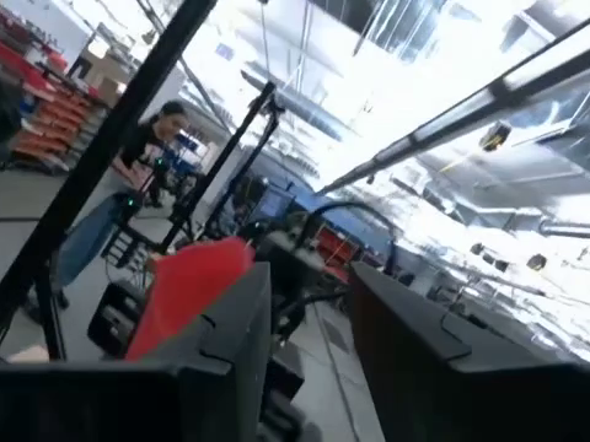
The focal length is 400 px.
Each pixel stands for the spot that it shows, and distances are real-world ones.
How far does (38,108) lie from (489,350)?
14.609 feet

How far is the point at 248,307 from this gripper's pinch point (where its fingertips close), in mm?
34

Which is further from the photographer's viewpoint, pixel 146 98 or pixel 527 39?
pixel 527 39

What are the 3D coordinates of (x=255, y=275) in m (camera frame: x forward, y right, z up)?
(0.096, -0.010, -0.013)

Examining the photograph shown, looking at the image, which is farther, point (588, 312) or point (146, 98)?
point (588, 312)

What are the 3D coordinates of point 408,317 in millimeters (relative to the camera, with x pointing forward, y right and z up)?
(75, 21, -18)

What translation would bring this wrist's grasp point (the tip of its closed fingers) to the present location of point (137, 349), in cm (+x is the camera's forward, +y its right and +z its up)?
(11.5, -9.6, -5.6)

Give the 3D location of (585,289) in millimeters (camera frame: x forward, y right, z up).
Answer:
(4669, 3298, -776)

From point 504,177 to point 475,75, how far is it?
1.969 meters

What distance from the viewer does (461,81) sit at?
276.0 centimetres

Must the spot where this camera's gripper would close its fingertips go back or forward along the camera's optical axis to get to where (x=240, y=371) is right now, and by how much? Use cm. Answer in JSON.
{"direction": "back", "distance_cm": 4.7}

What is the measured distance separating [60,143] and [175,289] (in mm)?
4679

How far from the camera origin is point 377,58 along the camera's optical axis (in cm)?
342.5

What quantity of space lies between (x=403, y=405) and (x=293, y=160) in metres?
4.748

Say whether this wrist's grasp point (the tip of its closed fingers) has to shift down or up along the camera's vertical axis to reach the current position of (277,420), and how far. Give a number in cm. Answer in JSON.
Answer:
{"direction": "down", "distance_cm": 12.4}

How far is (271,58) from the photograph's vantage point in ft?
15.062

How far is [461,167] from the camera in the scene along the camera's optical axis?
4522 mm

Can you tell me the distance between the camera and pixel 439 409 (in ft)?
0.205

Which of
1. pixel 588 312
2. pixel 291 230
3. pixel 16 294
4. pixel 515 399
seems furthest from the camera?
pixel 588 312

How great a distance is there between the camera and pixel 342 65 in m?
3.935

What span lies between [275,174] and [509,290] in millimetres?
3052

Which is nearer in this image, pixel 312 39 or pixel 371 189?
pixel 312 39

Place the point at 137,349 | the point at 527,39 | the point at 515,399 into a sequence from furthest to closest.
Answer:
1. the point at 527,39
2. the point at 137,349
3. the point at 515,399

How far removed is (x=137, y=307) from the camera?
0.310 metres

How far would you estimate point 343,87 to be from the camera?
13.811 feet

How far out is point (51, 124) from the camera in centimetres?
384.7

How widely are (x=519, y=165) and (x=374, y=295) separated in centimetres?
435.1
